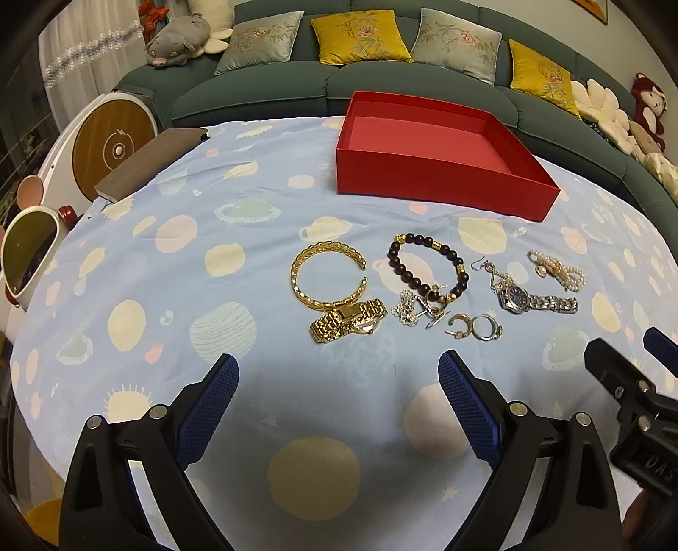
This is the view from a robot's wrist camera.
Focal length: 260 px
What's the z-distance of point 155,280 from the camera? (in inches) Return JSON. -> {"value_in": 7.6}
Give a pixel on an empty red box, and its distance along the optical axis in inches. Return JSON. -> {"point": [441, 187], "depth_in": 8.9}
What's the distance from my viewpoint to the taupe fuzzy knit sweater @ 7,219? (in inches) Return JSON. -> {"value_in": null}
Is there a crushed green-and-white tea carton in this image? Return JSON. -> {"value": false}
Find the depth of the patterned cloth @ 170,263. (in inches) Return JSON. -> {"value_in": 8.0}
